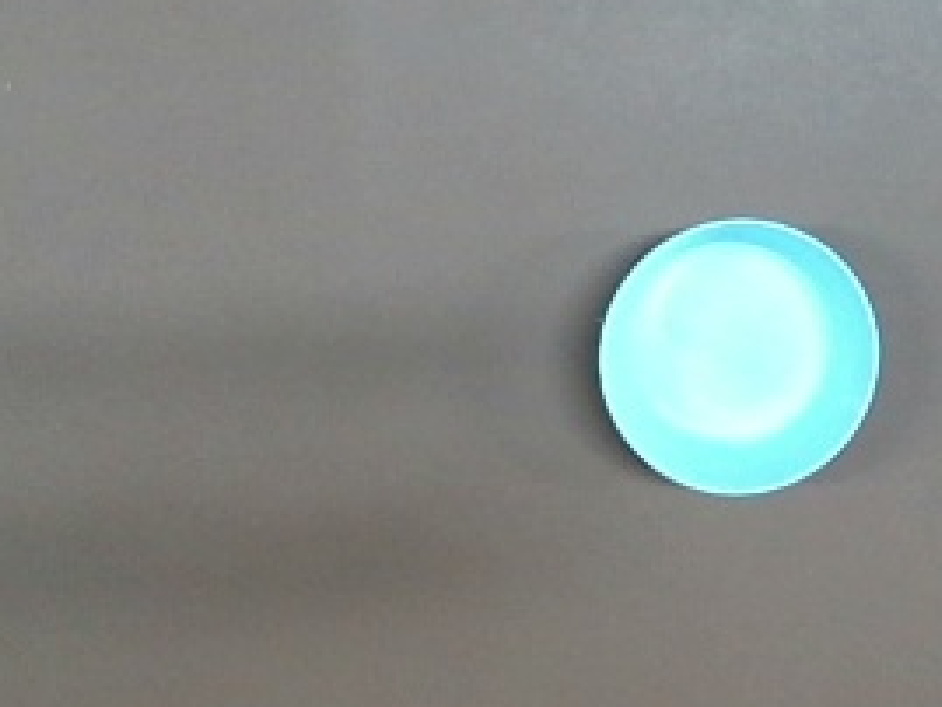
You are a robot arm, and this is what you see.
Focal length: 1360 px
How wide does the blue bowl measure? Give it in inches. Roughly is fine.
5 inches

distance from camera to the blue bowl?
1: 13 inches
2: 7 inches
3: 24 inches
3: 24 inches

